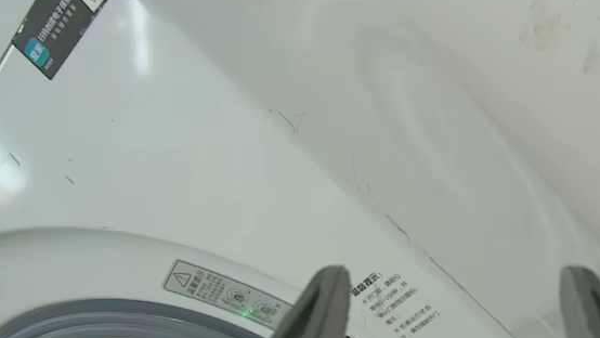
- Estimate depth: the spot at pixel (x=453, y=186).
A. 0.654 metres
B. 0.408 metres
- B.
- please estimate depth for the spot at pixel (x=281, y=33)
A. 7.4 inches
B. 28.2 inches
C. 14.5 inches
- C.
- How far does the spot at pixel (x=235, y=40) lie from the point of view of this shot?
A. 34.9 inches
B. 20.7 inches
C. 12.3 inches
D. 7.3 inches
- C.
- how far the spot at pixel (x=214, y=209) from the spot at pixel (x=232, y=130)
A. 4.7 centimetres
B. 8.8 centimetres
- A.
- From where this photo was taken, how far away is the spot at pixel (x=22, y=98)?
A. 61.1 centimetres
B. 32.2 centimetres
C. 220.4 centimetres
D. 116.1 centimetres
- B.
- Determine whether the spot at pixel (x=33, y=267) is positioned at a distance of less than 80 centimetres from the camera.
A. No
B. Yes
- B.
